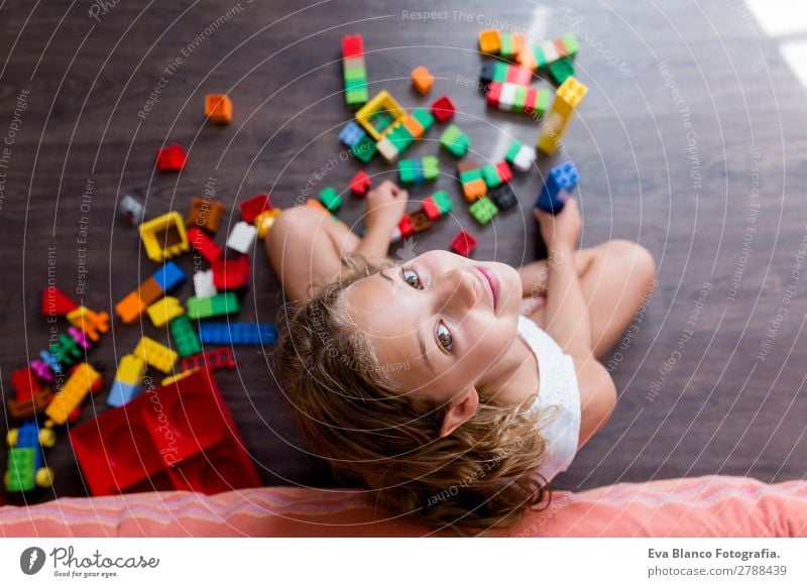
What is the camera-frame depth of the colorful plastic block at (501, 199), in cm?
75.0
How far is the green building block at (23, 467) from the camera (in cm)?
73.1
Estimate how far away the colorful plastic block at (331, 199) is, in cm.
75.3
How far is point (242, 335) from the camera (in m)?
0.755
